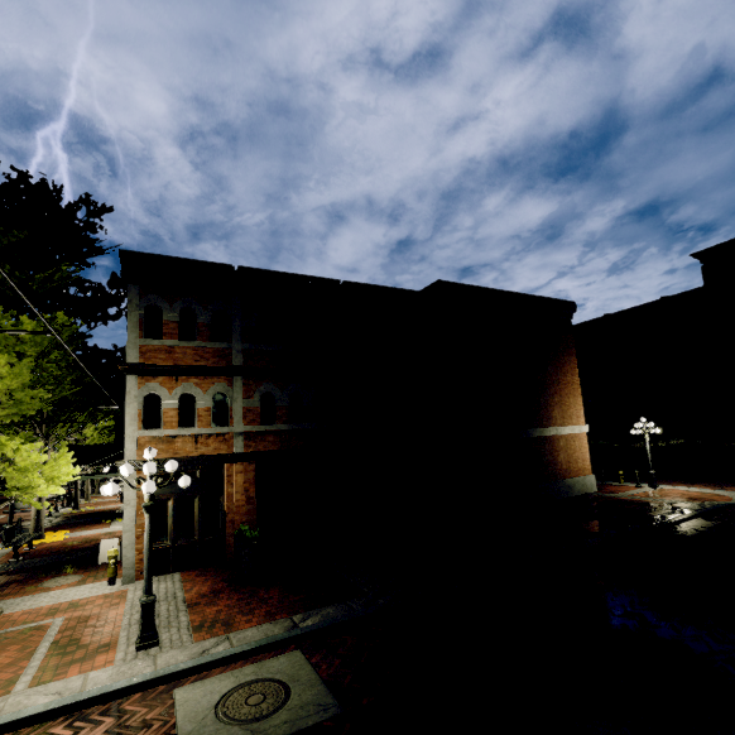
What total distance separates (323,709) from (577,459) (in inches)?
760

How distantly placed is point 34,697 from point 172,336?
30.2ft

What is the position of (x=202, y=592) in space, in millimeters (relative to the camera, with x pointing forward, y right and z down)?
(10226, -4179, 5771)

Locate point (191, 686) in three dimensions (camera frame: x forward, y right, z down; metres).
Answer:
(6.38, -2.81, 5.12)

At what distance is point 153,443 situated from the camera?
12288mm

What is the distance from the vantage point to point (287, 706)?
18.7 feet

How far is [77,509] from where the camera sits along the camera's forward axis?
27276mm

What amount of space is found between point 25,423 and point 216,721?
15.4 meters

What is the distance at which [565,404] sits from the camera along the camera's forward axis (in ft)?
69.4

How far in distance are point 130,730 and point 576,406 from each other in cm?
2192

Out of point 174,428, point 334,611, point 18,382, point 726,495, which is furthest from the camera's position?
point 726,495

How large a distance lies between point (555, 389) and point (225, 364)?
16.4 metres

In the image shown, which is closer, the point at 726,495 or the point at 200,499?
the point at 200,499

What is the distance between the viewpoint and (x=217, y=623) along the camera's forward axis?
839 centimetres

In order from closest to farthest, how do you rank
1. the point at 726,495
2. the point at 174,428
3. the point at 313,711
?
the point at 313,711
the point at 174,428
the point at 726,495

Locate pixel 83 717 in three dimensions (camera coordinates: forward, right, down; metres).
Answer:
(5.84, -4.12, 5.13)

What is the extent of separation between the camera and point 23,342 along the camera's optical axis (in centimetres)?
1021

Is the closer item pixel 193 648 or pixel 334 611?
pixel 193 648

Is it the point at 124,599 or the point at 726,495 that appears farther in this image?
the point at 726,495

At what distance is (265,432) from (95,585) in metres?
6.21

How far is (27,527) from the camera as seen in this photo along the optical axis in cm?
2202

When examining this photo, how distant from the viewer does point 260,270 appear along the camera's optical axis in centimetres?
1438

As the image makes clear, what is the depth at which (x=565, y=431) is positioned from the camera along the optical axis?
20.6 metres
